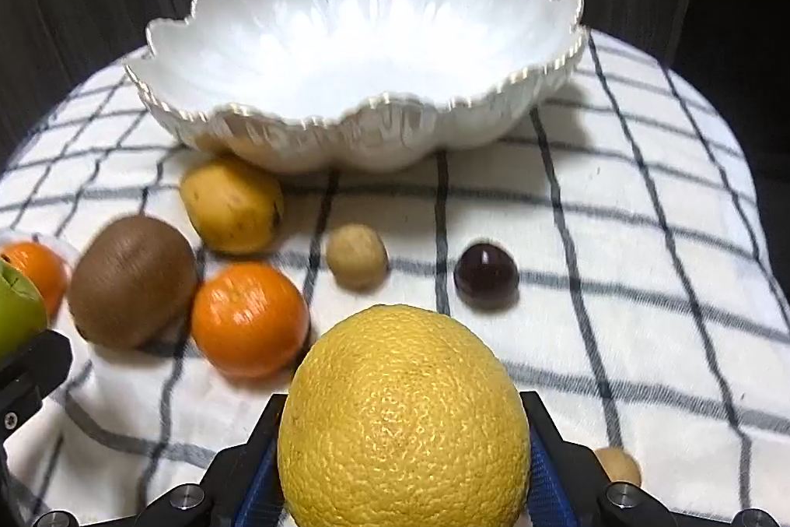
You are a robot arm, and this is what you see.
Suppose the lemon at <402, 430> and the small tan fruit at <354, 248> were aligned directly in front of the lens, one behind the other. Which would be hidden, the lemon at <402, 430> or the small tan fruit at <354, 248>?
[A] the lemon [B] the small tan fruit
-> [B]
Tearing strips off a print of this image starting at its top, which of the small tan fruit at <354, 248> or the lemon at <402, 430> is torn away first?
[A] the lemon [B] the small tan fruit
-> [B]
